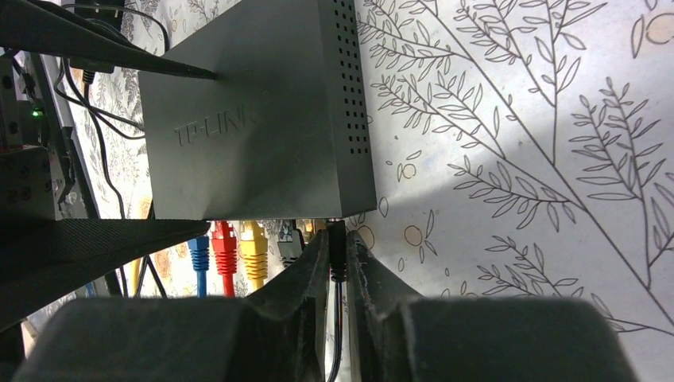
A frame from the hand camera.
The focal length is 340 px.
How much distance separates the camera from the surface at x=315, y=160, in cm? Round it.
I'd estimate 14 centimetres.

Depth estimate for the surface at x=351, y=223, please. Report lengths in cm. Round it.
16 centimetres.

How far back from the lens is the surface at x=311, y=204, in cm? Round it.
Roughly 14 centimetres from the viewpoint.

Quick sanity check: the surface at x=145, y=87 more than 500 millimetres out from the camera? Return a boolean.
false

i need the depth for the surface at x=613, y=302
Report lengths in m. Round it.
It's roughly 0.10 metres from the lens.

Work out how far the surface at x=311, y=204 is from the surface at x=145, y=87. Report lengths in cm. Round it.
It comes to 16 centimetres.

